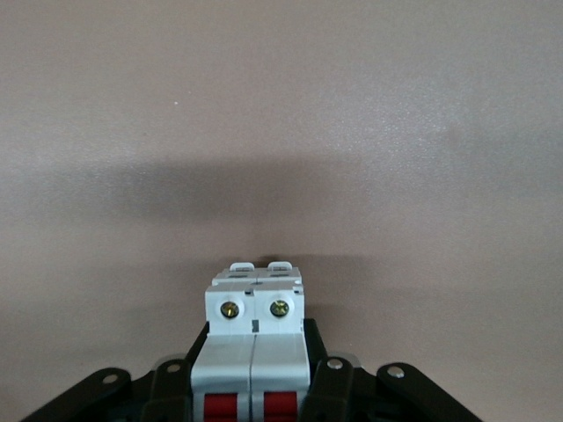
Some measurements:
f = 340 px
[request] How far is pixel x=84, y=175 from where the picture was taken? No need to be exact.
[reply] The camera is 7 inches from pixel x=84, y=175.
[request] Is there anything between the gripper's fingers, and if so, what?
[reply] A white circuit breaker
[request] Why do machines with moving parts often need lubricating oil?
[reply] Oil reduces friction between moving parts, so they wear more slowly and stay cooler.
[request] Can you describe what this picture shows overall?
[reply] A white two-pole circuit breaker with two screw terminals and red parts sits between black gripper fingers at the bottom of the view. Behind it is a plain, slightly shiny greyish-beige surface with soft shadows. Nothing else stands out in the scene.
[request] Camera-to-breaker near x=253, y=351 range? No need to be exact.
[reply] I'd estimate 5 inches.
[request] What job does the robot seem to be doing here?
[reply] It seems to be handling an electrical part, though the exact goal isn't clear from this view.
[request] please estimate depth for pixel x=66, y=263
No need to be exact.
[reply] Pixel x=66, y=263 sits about 7 inches away.
